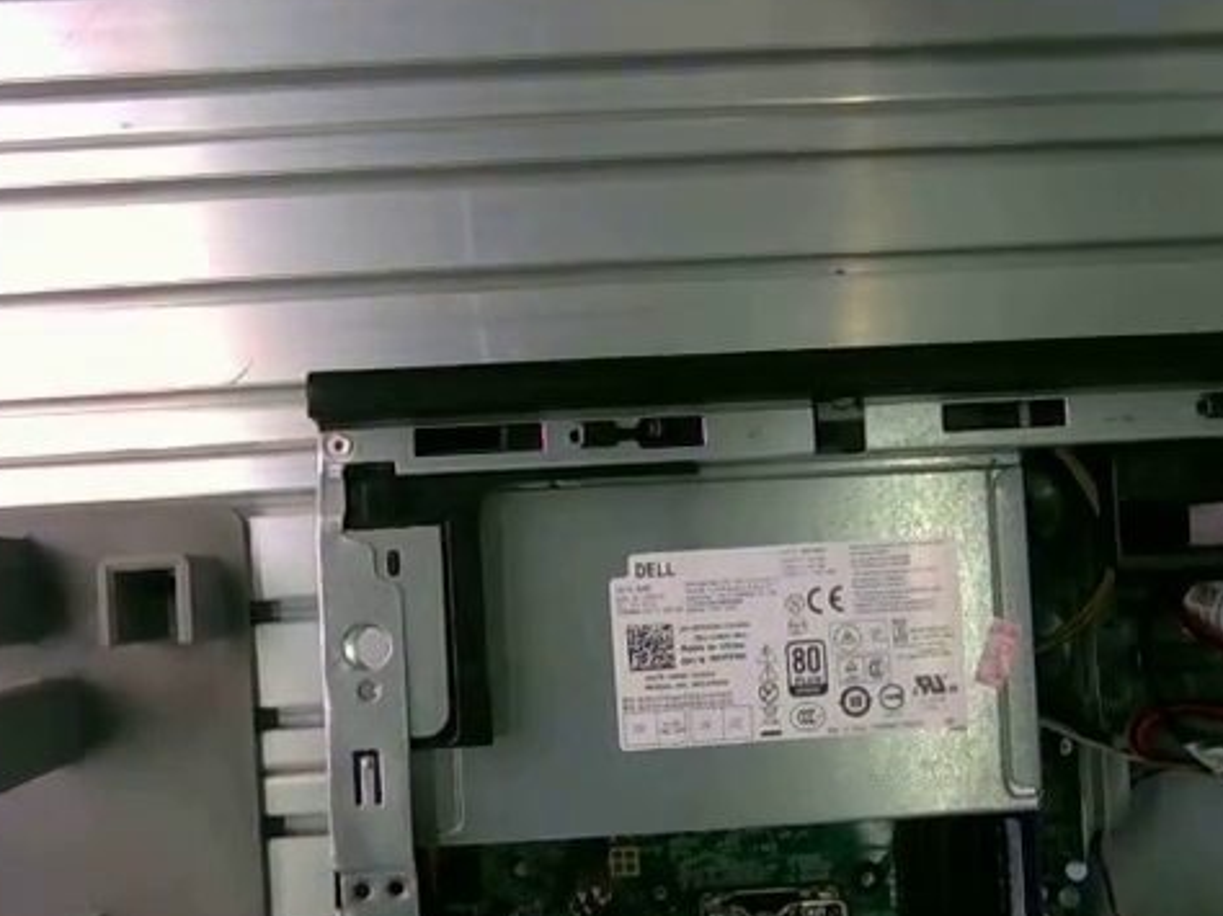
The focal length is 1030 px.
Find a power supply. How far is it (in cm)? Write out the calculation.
Location: (731, 659)
Endpoints: (404, 639), (1025, 602)
Size in pixels = √((1025 - 404)² + (639 - 602)²) = 622 px
Actual size ≈ 13.6 cm
Depth = focal length × actual size / size in pixels = 1030 × 13.6 / 622 = 22.5 cm
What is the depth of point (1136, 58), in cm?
38.8
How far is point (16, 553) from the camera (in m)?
0.358
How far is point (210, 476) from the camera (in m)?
0.378
